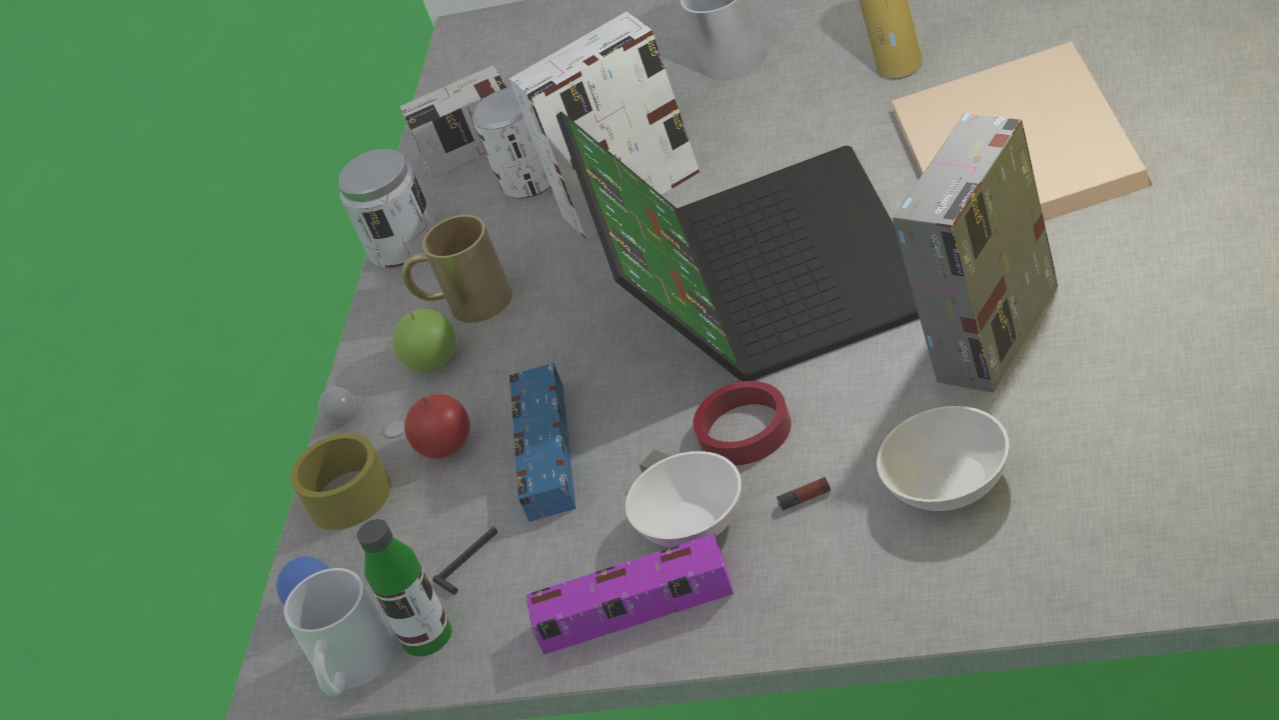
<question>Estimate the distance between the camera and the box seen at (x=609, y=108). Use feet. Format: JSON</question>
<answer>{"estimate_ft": 8.1}</answer>
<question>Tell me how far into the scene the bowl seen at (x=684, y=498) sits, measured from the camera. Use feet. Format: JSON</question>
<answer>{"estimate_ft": 7.1}</answer>
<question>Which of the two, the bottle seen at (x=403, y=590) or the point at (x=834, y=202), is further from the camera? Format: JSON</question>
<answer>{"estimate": "point at (x=834, y=202)"}</answer>
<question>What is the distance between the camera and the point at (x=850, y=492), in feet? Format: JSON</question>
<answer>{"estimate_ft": 6.9}</answer>
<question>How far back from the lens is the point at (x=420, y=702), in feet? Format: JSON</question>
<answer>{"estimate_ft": 6.8}</answer>
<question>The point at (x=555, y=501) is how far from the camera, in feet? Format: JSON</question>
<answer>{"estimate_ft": 7.2}</answer>
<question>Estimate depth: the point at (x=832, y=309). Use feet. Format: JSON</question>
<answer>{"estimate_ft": 7.5}</answer>
